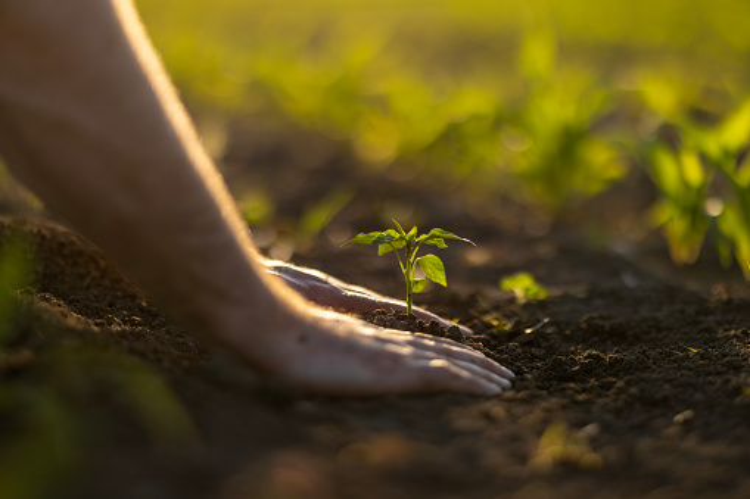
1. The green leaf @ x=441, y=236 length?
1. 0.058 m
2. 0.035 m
2.
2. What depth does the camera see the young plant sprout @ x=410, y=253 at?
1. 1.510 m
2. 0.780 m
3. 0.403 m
2.
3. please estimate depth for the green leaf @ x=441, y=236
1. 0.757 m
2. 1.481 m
1.
